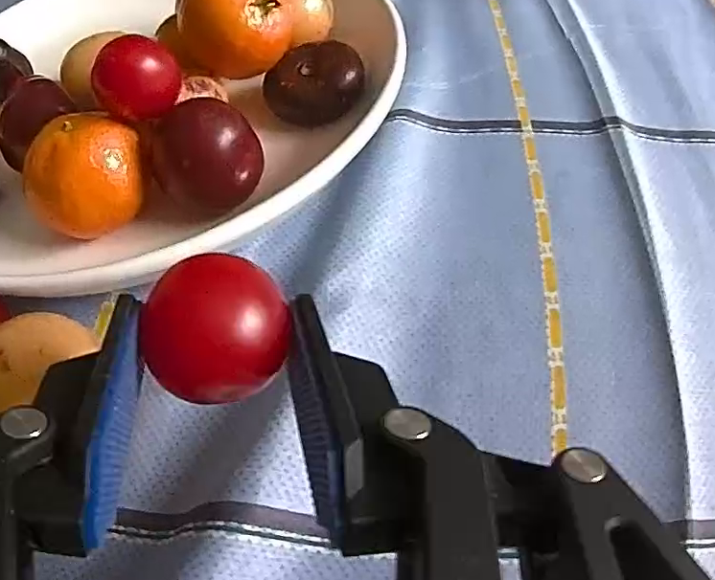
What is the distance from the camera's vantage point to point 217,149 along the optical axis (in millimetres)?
182

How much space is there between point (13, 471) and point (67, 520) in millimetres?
10

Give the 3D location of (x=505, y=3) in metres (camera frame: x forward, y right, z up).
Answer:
(0.305, 0.093, 0.158)

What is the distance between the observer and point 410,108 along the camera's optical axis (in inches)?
9.77

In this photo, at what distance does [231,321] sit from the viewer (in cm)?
10.8

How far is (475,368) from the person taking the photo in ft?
0.583

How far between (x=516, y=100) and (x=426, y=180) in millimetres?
68

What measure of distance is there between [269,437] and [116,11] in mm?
279

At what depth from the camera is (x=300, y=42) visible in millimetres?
238

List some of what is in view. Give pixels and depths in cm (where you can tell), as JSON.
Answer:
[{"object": "white plate", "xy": [31, 276]}, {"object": "red tomato", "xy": [215, 328], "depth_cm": 10.7}, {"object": "yellow-orange fruit", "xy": [21, 362], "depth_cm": 14.2}]

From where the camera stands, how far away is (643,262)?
0.194 meters

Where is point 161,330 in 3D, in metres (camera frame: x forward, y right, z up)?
(0.107, -0.036, -0.008)

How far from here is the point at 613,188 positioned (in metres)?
0.216

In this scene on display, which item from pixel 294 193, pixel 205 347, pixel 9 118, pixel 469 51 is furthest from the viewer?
pixel 469 51

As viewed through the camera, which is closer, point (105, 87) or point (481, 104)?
point (105, 87)

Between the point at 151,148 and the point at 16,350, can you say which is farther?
the point at 151,148

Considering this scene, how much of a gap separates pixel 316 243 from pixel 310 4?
11.2cm

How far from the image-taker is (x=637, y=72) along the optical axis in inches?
10.16
